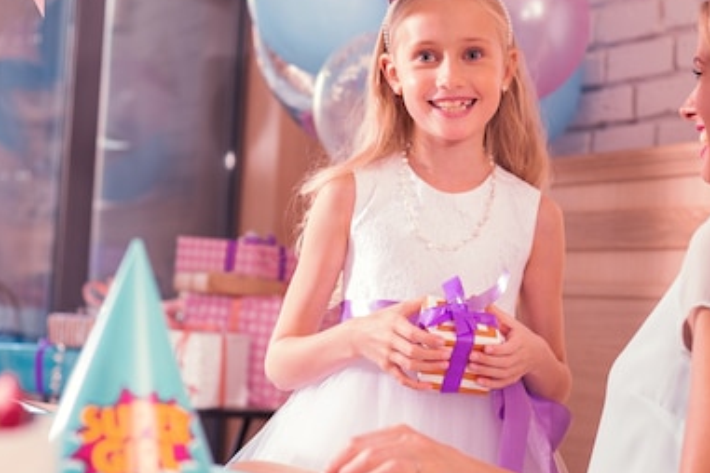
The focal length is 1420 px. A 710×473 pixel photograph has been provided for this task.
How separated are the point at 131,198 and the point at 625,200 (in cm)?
188

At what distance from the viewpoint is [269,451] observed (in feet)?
6.81

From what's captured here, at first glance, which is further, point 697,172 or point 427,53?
point 697,172

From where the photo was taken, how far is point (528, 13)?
2.94 m

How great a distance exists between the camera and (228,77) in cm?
457

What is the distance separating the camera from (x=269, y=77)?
3.52 metres

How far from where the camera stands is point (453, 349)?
1856 millimetres

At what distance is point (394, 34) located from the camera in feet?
7.43

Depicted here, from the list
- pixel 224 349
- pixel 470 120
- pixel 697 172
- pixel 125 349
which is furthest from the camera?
pixel 224 349

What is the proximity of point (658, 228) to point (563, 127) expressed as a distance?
0.47 m

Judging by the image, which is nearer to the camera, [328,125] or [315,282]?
[315,282]

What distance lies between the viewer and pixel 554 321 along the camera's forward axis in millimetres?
2232

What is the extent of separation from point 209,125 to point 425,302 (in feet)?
9.02

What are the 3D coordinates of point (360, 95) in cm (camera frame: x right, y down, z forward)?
(1, -29, 295)

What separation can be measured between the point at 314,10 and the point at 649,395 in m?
1.91

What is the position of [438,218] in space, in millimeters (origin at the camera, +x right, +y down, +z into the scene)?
(131, -28, 2228)

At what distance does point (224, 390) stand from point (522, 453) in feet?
4.87

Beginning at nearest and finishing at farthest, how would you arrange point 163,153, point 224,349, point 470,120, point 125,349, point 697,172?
point 125,349
point 470,120
point 697,172
point 224,349
point 163,153

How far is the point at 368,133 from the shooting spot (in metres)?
2.33

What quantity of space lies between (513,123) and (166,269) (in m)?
2.39

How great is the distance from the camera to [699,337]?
51.6 inches

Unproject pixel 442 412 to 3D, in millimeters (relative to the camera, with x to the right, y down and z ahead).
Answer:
(128, 256, 2081)

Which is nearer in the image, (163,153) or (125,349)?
(125,349)
